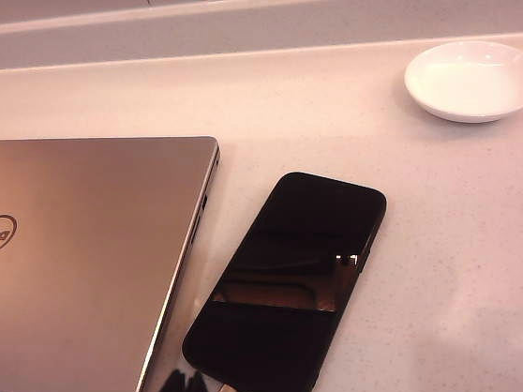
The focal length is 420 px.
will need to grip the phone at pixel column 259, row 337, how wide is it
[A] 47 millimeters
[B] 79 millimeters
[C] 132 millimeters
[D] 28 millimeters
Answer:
B
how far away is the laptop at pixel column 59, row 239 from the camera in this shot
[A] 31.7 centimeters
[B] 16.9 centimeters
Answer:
A
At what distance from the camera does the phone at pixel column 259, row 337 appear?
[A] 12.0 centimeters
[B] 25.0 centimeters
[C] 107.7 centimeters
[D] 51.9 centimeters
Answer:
B
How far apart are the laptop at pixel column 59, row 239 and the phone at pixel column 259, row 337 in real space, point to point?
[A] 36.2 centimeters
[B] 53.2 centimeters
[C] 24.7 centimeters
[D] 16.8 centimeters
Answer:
D
